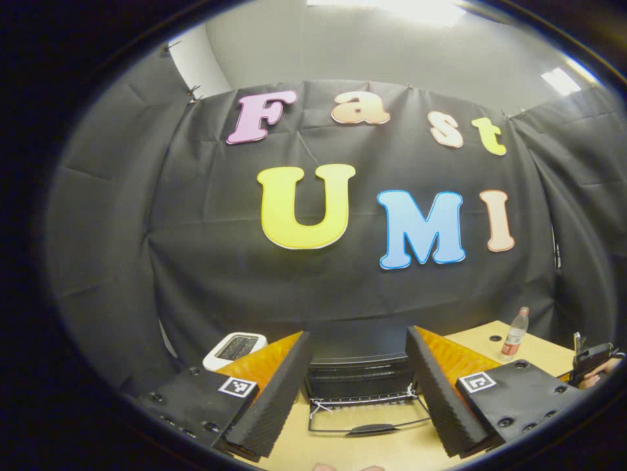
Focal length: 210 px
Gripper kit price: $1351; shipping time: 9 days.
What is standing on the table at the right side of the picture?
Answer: A clear bottle with a red label
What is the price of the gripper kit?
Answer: $1351
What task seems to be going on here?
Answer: The gripper is held open in front of a dark object with a wire handle on the table, perhaps about to handle it.
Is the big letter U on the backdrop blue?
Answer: No, it's yellow.
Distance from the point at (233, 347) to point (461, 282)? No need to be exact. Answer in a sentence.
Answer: The segment joining point (461, 282) and the point at (233, 347) has a length of 830 millimeters.
